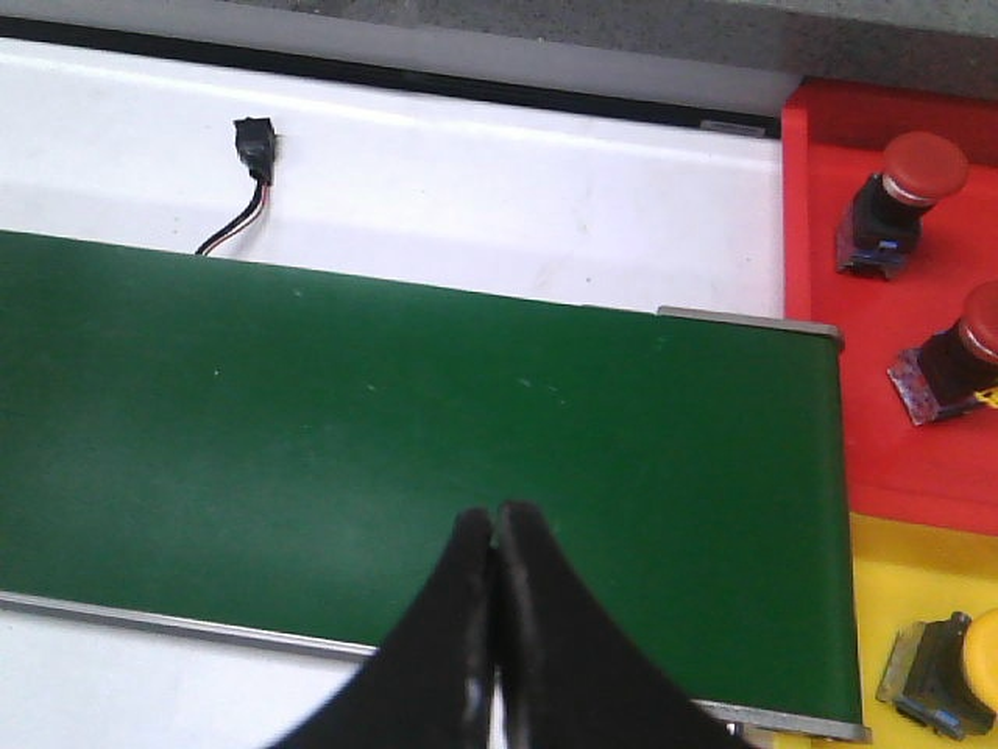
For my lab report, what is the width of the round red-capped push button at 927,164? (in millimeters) Somewhere near 36 mm.
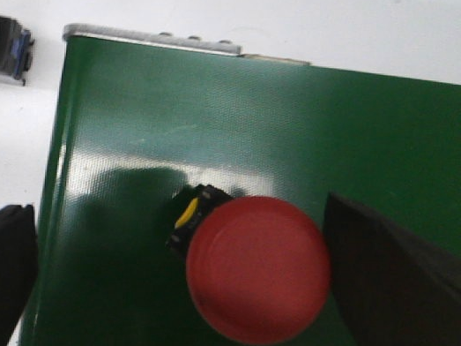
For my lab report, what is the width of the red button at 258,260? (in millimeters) Somewhere near 37 mm.
